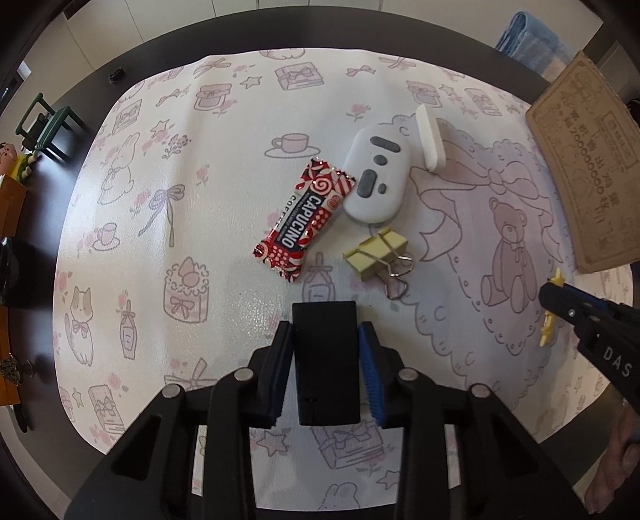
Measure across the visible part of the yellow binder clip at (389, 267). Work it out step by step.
Physical size: about 3.7 cm
Edge pixels: (367, 238), (406, 290)
Size in the image = sqrt((406 - 367)^2 + (290 - 238)^2) = 65 px
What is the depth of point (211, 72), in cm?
16.4
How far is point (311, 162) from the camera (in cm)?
12.9
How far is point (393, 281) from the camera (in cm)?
13.5
